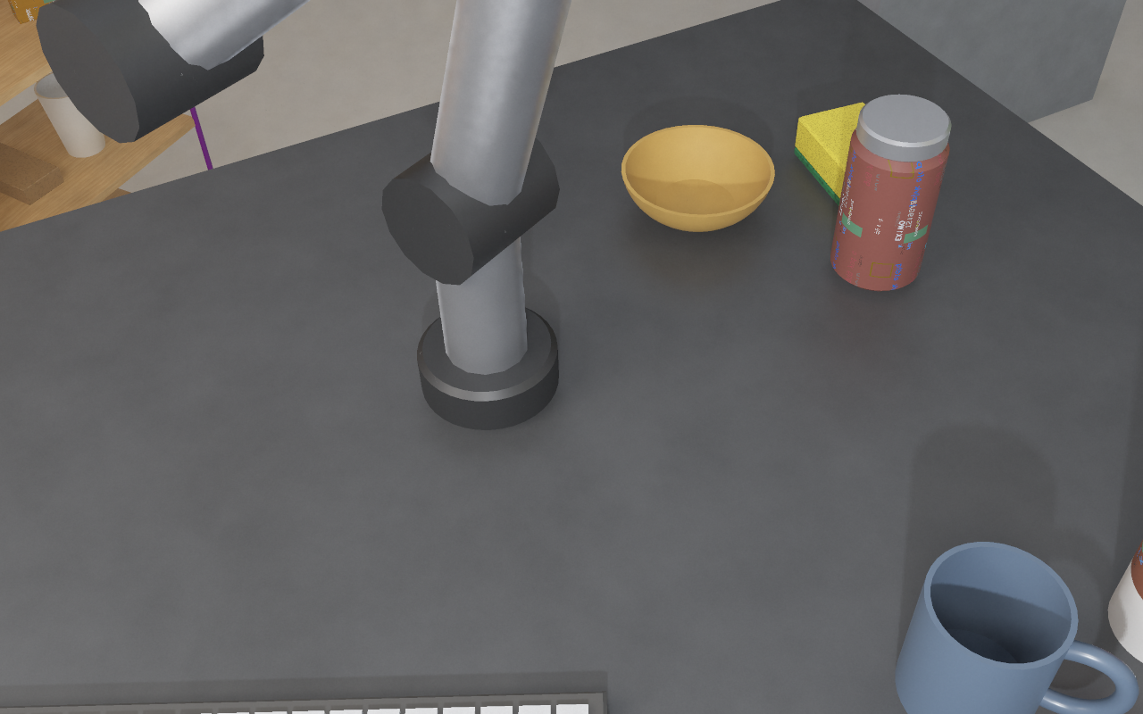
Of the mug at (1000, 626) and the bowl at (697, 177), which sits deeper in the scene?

the bowl

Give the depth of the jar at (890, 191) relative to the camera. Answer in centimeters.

about 75.9 cm

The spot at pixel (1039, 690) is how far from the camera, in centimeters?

about 55.6 cm

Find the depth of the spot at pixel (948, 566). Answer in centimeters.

about 58.4 cm

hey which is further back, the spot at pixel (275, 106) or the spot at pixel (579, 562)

the spot at pixel (275, 106)

